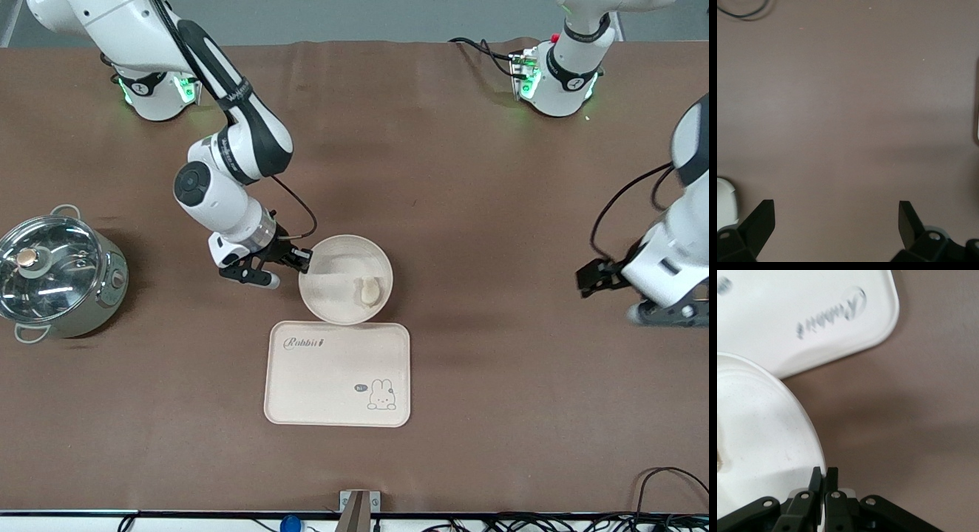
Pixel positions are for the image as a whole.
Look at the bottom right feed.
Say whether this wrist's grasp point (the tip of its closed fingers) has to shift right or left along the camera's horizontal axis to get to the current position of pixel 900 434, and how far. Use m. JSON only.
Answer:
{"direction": "right", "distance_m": 0.071}

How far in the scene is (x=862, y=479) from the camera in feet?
0.797

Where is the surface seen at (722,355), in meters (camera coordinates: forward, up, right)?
(0.148, 0.033, -0.090)

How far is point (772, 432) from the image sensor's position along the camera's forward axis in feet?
0.559

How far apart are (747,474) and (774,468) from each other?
0.034 m

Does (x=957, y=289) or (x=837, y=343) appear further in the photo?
(x=837, y=343)

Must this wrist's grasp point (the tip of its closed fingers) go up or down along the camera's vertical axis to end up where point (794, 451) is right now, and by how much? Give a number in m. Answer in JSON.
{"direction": "up", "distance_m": 0.021}

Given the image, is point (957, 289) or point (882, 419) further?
point (882, 419)

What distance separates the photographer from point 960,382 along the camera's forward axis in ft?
0.638

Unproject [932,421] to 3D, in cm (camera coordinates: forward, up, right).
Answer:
(20.8, -2.0, 8.2)

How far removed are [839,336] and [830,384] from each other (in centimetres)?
5.2

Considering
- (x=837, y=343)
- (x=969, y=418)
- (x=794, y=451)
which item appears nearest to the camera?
(x=794, y=451)

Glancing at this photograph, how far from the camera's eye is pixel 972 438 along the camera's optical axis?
0.199m

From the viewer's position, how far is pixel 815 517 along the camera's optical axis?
0.119m

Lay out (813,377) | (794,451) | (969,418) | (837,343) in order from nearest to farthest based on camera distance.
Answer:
1. (794,451)
2. (969,418)
3. (837,343)
4. (813,377)

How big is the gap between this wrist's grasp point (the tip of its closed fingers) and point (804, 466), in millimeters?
19

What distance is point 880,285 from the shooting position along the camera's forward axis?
0.658 feet

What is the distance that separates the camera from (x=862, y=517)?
107 millimetres

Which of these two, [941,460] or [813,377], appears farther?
[813,377]

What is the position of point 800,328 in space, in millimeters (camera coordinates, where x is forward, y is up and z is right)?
(235, 81, -54)

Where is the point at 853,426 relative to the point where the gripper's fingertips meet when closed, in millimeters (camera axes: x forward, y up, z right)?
(73, 32, 24)

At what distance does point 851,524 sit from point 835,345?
0.578 feet

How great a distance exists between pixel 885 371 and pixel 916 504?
146 mm

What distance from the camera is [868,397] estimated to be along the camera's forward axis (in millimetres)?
225

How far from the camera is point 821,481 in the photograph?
0.452ft

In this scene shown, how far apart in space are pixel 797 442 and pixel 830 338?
0.118 meters

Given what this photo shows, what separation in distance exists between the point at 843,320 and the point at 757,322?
0.367ft
